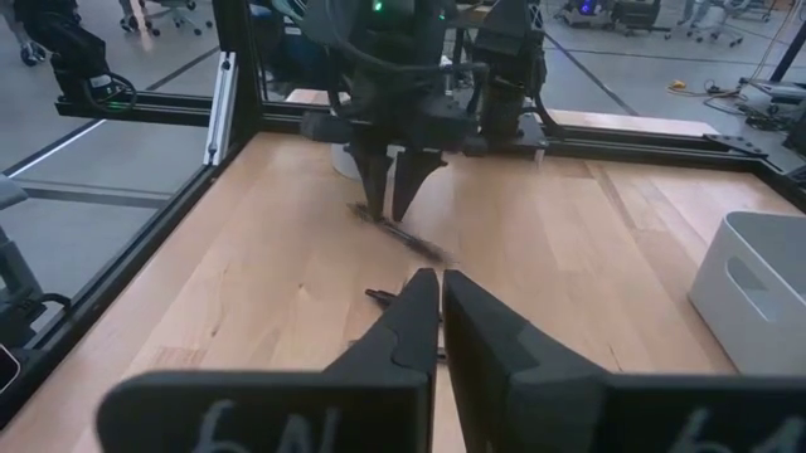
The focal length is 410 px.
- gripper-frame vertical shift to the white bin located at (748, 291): down 9.7 cm
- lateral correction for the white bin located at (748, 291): right
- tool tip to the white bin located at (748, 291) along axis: 17.0 cm
